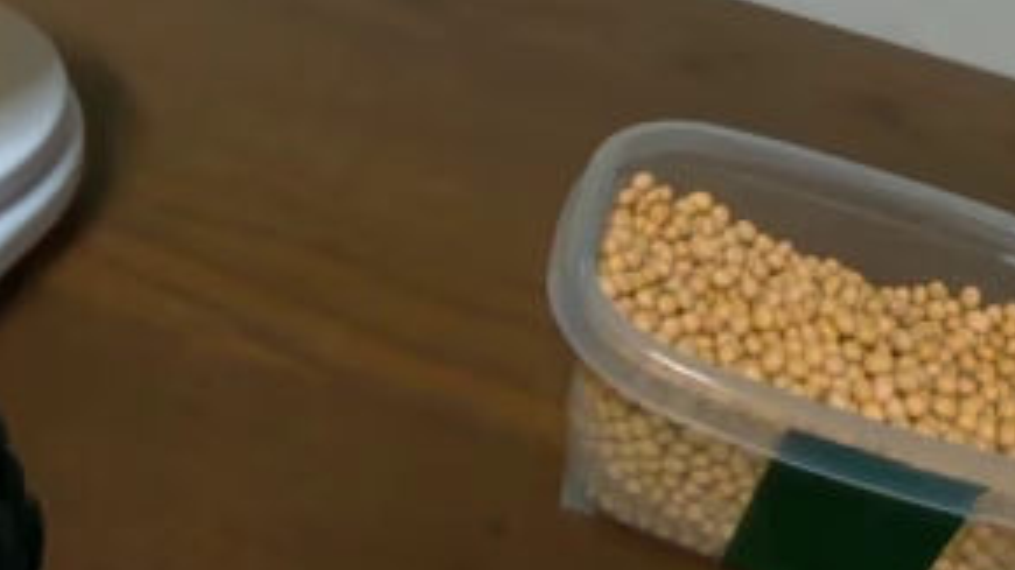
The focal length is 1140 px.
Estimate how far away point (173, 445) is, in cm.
29.1
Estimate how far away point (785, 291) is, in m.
0.312
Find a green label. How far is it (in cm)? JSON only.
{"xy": [838, 543], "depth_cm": 27.6}
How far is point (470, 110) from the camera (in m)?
0.455
